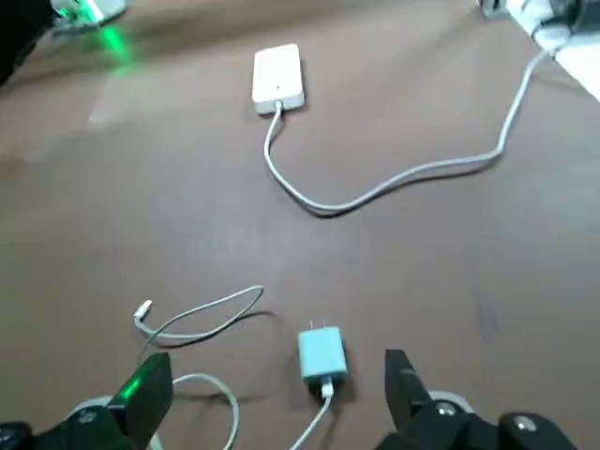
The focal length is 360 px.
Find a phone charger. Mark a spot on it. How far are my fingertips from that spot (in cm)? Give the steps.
Where the fingertips would meet: at (281, 353), depth ~ 15.6 cm
Phone charger: at (277, 72), depth ~ 66.3 cm
Forward = object depth - fingertip depth = 66.3 - 15.6 = 50.7 cm
Right of the fingertips ~ -3.4 cm
Down from the fingertips ~ -33.7 cm
Distance = sqrt(forward**2 + right**2 + down**2) = sqrt(50.7**2 + (-3.4)**2 + (-33.7)**2) = 61.0 cm
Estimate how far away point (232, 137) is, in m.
0.62
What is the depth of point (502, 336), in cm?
34.1
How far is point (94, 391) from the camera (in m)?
0.38
